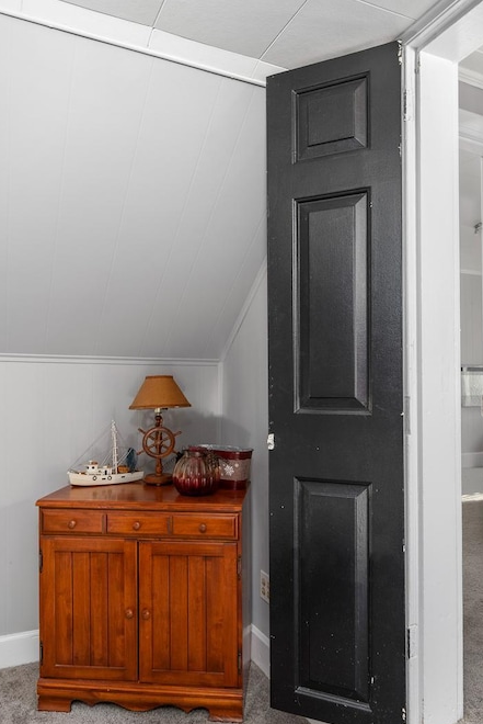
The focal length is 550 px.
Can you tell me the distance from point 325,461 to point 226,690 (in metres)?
1.02

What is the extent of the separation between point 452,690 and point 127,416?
1.70 m

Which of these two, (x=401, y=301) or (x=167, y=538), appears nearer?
(x=401, y=301)

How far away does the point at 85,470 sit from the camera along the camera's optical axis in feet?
8.04

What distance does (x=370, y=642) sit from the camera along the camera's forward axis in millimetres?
1503

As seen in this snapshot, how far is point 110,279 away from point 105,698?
1571 mm

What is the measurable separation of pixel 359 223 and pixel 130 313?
3.85 feet

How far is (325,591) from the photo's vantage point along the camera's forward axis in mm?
1566

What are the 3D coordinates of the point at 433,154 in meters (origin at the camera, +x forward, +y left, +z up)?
(1.52, -0.52, 0.57)

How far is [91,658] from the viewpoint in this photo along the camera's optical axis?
2039mm

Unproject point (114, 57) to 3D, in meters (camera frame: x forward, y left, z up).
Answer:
(1.63, 0.37, 0.89)

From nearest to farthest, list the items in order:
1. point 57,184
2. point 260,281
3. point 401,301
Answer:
point 401,301 < point 57,184 < point 260,281

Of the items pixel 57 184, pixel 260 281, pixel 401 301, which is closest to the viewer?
pixel 401 301

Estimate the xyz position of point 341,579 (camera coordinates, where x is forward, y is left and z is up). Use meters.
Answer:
(1.54, -0.28, -0.61)

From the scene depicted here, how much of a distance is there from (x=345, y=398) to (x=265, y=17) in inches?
40.9

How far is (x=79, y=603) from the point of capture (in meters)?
2.05

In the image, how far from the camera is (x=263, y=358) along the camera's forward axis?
2.31 metres

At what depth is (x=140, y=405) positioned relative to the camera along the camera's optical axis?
2348 millimetres

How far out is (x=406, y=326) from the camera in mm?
1484

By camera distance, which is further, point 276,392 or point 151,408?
point 151,408

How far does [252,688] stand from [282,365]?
137 cm

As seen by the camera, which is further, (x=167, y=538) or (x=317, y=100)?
(x=167, y=538)

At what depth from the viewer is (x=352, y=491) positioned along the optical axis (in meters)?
1.54
